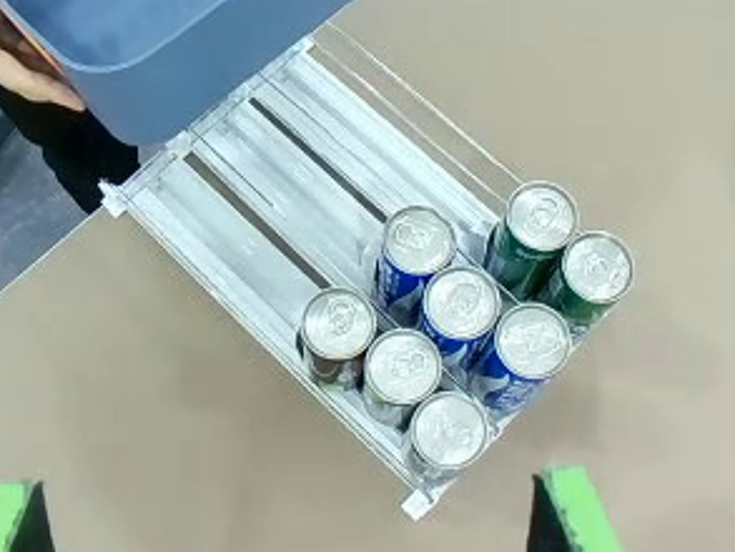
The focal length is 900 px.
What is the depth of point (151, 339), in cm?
74.1
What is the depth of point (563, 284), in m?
0.602
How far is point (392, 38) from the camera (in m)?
0.835
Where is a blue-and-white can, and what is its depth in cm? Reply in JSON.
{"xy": [530, 347], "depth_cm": 57.8}
